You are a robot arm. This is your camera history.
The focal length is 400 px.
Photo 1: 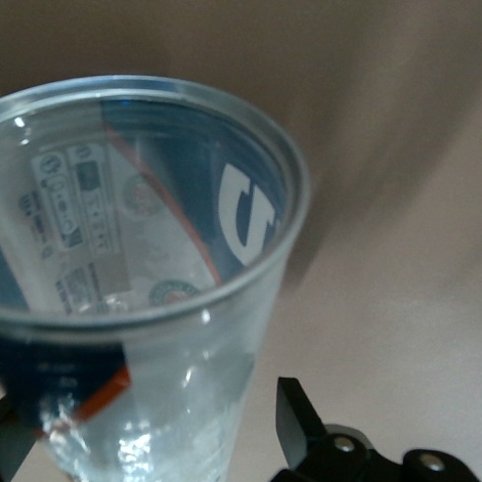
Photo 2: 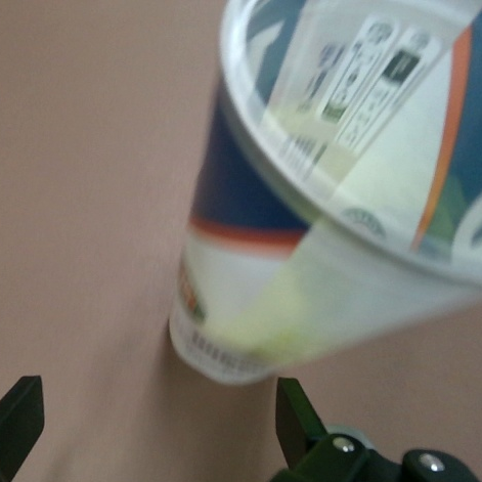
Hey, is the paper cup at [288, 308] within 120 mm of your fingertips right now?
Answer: yes
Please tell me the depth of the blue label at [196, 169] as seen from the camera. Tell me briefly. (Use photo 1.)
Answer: The z-distance from the camera to the blue label at [196, 169] is 132 mm.
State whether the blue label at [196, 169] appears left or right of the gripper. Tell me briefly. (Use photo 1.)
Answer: To line up with the blue label at [196, 169], the gripper must shift right.
